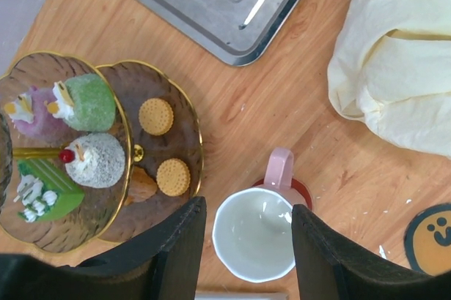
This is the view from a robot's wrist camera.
Q: how far in front of the tool tip is the red cherry at (66, 156), along the approach
Measure in m. Just the number.
A: 0.11
Q: Is the green cake at (50, 195) at a distance of less than 0.3 m from the tips of the gripper fingers?
A: yes
Q: Sideways move to line up with the cream cloth at (441, 66), please. Measure in m.
A: right 0.15
Q: To grab the red cherry at (66, 156), do I steer left or right?
A: left
Q: How far is the cream cloth at (441, 66) beyond where the jaws currently end, along the gripper axis, in m? Just the number.
A: 0.14
